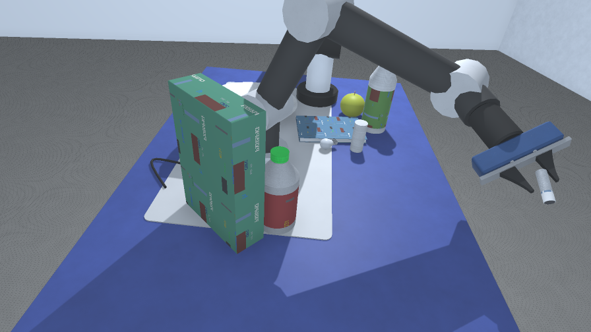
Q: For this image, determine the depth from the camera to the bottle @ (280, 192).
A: 56.1 cm
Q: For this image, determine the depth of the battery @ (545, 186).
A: 49.7 cm
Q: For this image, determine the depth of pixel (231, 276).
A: 54.2 cm
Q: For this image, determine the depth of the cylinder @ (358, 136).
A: 82.6 cm
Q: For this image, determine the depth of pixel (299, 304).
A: 51.2 cm
